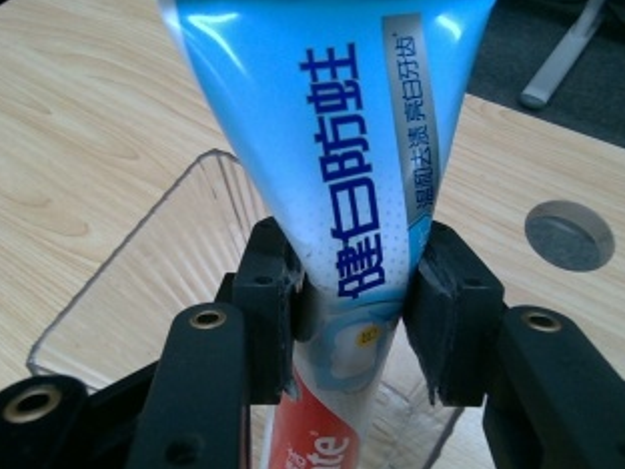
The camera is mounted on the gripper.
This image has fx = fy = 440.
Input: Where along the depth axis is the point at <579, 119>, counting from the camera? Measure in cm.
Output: 114.9
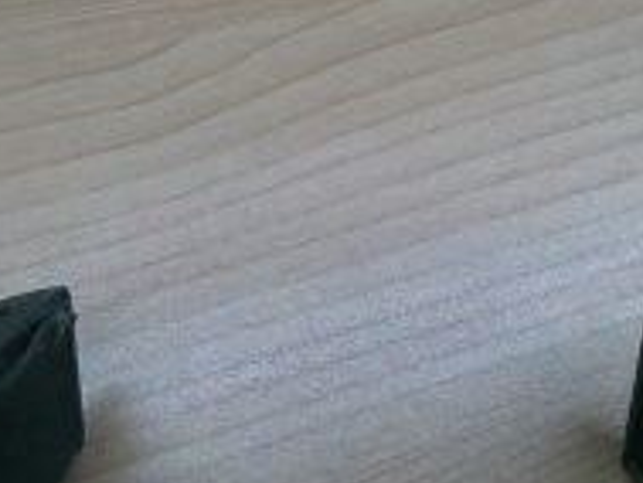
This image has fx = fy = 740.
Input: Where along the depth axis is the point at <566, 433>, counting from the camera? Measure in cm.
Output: 11.1
